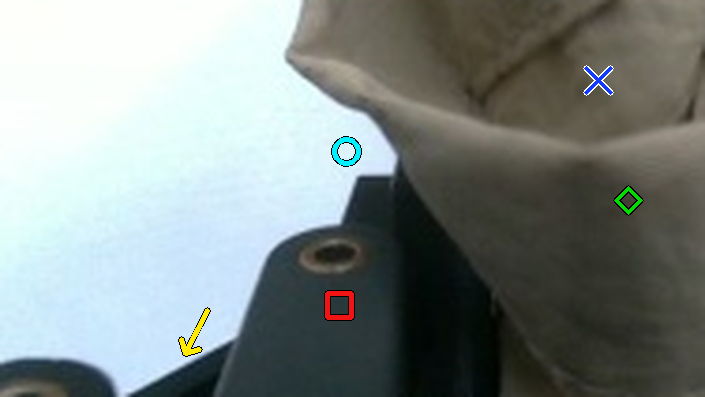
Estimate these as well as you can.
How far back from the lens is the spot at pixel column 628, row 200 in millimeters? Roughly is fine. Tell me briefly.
Estimated at 63 mm.

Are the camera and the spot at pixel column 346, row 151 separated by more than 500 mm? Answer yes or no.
No.

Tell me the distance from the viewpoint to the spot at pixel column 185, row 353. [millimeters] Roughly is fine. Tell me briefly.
Around 239 mm.

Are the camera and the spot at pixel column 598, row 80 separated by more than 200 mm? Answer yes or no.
No.

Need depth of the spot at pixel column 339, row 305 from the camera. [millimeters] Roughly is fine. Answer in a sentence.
I'd estimate 77 mm.

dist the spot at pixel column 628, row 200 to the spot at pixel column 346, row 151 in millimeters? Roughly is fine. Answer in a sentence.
I'd say 217 mm.

